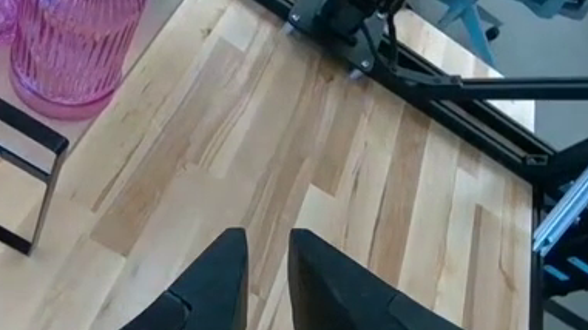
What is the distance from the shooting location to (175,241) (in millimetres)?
447

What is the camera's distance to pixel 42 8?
223mm

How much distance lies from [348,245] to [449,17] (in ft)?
7.567

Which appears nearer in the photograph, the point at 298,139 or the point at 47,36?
the point at 47,36

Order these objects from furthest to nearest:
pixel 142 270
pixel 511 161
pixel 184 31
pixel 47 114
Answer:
pixel 511 161, pixel 184 31, pixel 142 270, pixel 47 114

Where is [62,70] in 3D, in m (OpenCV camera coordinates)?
(-0.122, -0.050, 0.249)

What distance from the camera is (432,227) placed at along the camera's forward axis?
621 millimetres

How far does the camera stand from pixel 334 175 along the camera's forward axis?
1.900ft

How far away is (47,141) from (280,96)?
1.215ft

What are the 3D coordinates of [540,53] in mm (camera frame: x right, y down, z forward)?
(1298, -596, 2835)

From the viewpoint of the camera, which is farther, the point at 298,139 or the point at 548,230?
the point at 548,230

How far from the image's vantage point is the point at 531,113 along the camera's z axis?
2.733ft

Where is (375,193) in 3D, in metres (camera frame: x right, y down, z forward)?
(0.092, 0.033, 0.599)

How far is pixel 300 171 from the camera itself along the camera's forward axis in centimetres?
55.5

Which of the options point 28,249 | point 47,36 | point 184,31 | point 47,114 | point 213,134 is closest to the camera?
point 47,36

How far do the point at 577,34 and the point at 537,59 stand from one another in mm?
585

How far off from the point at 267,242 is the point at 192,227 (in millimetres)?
79

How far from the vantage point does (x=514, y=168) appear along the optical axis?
2.455ft

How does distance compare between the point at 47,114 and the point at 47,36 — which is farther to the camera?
the point at 47,114

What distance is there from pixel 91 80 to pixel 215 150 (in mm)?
254

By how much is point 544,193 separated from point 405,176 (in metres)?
0.249

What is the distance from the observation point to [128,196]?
1.450 ft

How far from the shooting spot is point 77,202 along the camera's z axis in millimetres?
415
